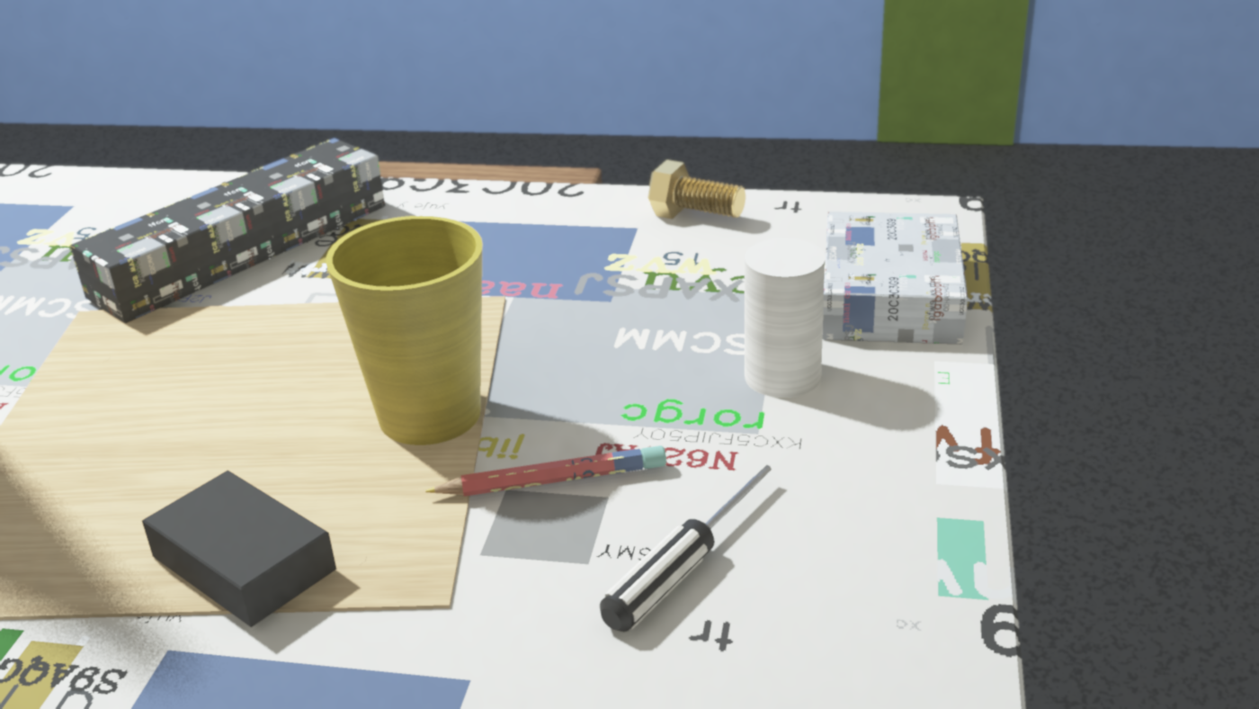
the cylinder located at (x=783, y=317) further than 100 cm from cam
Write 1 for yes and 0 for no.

0

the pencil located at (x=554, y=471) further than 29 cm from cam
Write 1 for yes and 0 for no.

1

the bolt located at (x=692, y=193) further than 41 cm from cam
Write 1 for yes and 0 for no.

1

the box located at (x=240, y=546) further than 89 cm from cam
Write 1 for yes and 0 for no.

0

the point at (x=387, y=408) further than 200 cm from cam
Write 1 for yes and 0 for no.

0

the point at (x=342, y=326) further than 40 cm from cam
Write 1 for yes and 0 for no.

1

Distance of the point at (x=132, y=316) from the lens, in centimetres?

about 78.5 cm

